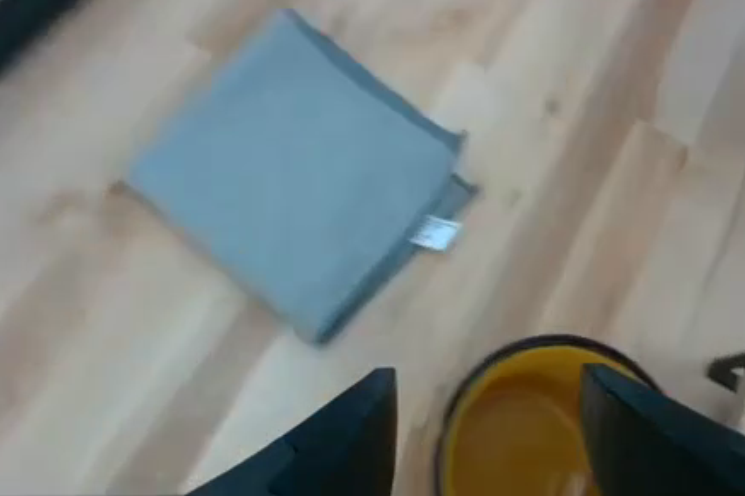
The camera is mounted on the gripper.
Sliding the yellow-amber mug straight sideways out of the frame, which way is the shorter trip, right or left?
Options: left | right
right
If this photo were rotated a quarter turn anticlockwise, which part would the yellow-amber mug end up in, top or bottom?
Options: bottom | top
top
